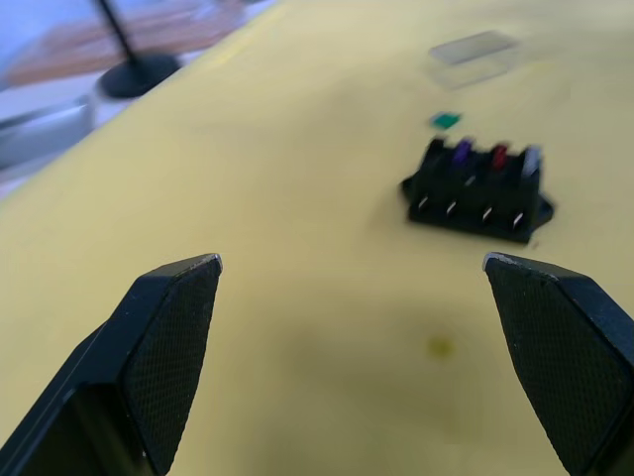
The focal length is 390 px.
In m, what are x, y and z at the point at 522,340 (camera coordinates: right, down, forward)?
(0.045, 0.023, 0.085)

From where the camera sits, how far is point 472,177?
0.192 meters

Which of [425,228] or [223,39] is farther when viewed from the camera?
[223,39]

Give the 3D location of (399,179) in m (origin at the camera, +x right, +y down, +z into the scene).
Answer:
(0.051, -0.036, 0.245)

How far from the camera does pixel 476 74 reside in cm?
31.8

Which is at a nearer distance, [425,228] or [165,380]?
[165,380]

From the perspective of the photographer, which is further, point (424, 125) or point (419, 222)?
point (424, 125)

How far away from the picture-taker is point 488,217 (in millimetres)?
197

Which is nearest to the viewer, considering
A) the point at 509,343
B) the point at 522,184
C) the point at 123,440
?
the point at 123,440

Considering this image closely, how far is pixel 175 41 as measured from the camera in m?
0.491

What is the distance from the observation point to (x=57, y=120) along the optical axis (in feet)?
1.472

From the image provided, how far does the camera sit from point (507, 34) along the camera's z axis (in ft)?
1.186

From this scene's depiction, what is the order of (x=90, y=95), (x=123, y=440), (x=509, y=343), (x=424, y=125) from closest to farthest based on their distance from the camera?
1. (x=123, y=440)
2. (x=509, y=343)
3. (x=424, y=125)
4. (x=90, y=95)

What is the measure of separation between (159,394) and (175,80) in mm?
421

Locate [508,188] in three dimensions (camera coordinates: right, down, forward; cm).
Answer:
(9.1, -2.3, 18.5)

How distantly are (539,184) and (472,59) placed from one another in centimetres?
20.0

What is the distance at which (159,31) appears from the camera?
516 mm

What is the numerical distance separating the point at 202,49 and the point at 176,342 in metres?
0.487

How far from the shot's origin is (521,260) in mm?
92

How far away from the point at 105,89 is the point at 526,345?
0.524 meters

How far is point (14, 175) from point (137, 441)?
40.7cm

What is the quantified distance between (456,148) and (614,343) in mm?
161

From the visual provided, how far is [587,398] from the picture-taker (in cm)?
6.5
